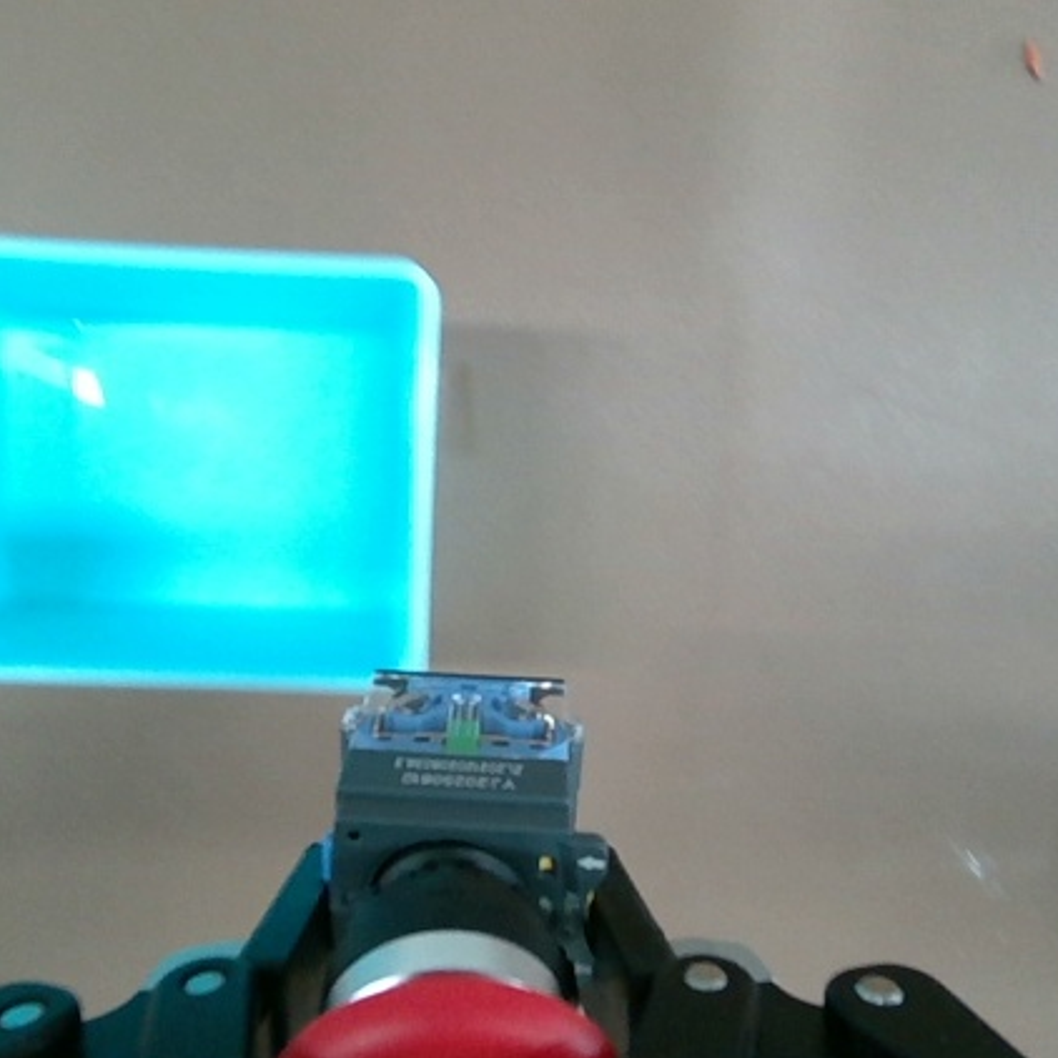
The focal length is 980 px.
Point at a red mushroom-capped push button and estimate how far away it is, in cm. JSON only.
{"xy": [445, 1051], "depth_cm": 9.2}
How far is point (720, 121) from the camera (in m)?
0.314
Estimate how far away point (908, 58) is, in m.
0.317
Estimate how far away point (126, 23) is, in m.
0.298
